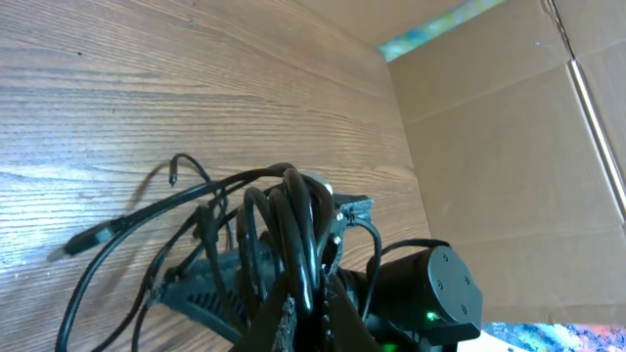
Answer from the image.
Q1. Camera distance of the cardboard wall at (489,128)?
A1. 849 millimeters

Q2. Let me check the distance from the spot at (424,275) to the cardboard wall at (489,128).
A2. 766 millimeters

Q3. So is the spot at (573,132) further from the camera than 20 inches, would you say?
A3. yes

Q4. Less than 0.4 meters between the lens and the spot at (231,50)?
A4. no

